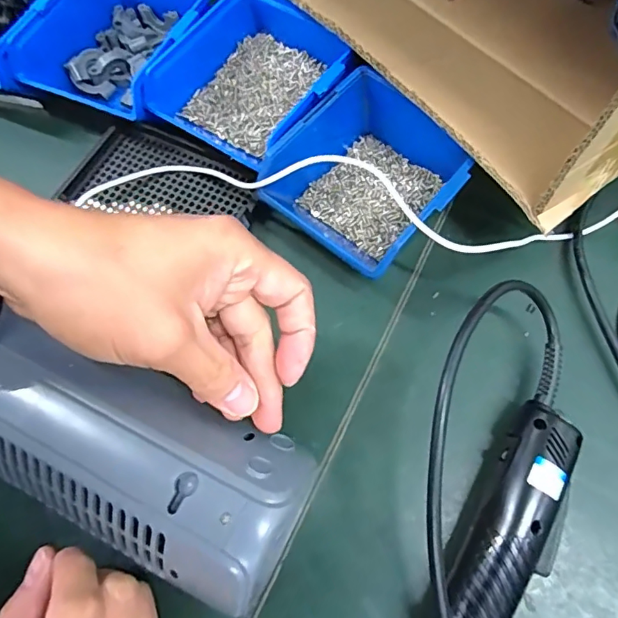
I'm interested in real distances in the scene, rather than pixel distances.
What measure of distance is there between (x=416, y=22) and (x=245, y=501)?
1.217 feet

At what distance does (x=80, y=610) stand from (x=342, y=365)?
0.181 m

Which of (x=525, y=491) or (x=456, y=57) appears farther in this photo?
(x=456, y=57)

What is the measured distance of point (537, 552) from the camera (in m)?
0.260

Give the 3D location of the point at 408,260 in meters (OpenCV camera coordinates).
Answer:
(0.073, -0.036, 0.350)

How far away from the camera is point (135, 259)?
8.08 inches

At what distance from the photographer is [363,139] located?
0.384 metres

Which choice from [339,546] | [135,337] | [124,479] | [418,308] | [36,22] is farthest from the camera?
[36,22]

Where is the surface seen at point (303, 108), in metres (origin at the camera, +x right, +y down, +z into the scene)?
(-0.003, -0.139, 0.330)

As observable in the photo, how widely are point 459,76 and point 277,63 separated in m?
0.151

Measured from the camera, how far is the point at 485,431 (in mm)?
307

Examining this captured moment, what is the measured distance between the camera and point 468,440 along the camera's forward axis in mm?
307

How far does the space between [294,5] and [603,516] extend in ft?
1.330

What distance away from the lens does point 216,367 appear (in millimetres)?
240

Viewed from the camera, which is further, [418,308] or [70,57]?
[70,57]

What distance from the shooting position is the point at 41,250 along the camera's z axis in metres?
0.192

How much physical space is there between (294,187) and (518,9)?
0.852 feet

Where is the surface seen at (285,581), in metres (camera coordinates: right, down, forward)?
(-0.011, 0.153, 0.293)

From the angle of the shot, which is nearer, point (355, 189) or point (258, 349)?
point (258, 349)

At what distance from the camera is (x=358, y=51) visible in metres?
0.328

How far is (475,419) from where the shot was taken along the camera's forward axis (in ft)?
1.015

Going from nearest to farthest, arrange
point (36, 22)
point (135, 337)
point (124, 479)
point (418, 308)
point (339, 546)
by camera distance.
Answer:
point (135, 337) → point (124, 479) → point (339, 546) → point (418, 308) → point (36, 22)

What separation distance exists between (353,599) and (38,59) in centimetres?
45.3
